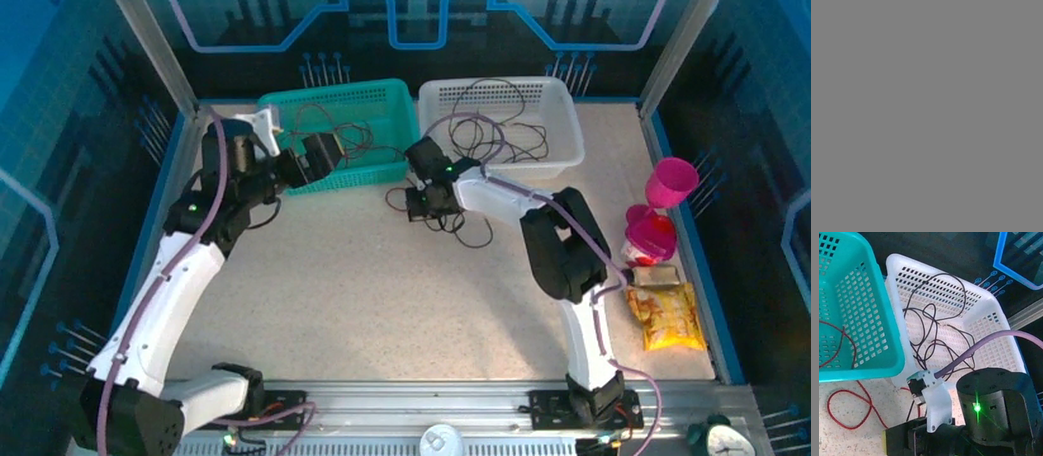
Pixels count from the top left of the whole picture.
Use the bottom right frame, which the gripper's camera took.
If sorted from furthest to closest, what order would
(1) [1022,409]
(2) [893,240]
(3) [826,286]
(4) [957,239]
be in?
(4) [957,239], (2) [893,240], (3) [826,286], (1) [1022,409]

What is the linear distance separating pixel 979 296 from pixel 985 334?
0.095 metres

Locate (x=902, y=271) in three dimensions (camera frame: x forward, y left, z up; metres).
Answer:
(0.523, 0.056, 0.142)

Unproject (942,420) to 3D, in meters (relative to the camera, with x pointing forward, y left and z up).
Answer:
(0.332, -0.015, -0.095)

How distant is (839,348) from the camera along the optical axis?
419 millimetres

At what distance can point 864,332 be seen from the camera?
16.72 inches

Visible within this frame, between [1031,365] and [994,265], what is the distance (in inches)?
14.96

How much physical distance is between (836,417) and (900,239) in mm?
377

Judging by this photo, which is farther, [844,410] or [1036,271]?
[1036,271]

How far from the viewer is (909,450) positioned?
1.022ft

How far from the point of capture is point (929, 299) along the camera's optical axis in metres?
0.619

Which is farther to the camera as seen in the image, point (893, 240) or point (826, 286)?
point (893, 240)

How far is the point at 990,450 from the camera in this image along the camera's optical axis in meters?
0.270

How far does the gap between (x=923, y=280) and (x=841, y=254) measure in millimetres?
180

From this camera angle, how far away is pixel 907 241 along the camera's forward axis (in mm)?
564

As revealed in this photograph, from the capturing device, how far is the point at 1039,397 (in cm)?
86.3

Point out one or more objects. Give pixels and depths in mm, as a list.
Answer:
- teal basket (873, 282): 428 mm
- white basket (995, 309): 688 mm

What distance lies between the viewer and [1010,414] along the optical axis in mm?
246
